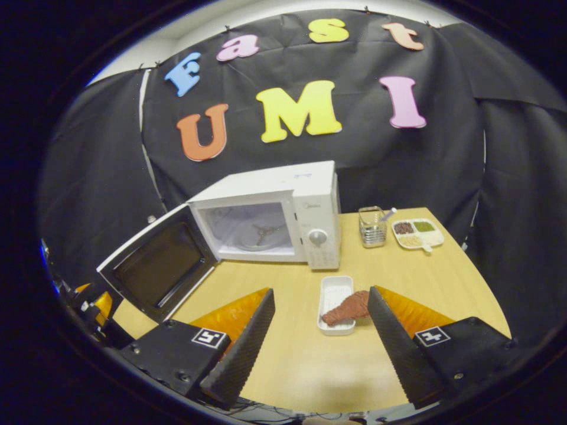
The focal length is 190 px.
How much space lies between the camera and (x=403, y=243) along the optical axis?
476 millimetres

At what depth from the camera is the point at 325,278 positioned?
1.295ft

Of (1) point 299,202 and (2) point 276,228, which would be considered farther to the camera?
(2) point 276,228

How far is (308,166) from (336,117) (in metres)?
0.33

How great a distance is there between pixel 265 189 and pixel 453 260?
555mm

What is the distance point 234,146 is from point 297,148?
31.5 cm

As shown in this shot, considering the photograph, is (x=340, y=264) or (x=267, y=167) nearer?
(x=340, y=264)

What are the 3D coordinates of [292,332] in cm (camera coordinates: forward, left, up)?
(32.0, -0.6, -27.7)

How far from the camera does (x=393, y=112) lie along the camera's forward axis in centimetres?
59.8

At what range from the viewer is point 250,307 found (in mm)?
113

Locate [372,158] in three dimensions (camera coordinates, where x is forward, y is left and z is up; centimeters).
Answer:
(72.0, -37.0, 26.7)

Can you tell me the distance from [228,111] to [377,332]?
3.521 ft

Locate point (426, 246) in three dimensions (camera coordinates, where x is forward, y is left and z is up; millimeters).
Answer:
(430, -408, -112)

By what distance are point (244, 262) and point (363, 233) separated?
1.254 ft

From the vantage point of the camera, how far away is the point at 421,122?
1.868 feet

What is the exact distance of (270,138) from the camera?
32.11 inches

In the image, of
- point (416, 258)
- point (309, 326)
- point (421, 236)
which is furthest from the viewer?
point (421, 236)

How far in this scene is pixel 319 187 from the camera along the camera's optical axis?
394 mm

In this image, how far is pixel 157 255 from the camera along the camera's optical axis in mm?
408

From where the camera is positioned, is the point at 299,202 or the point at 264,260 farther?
the point at 264,260

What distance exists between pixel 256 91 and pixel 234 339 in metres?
0.98

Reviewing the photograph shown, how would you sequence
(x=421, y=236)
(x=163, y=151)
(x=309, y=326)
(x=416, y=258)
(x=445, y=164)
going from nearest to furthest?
(x=309, y=326), (x=416, y=258), (x=421, y=236), (x=445, y=164), (x=163, y=151)

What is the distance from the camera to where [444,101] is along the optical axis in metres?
0.47
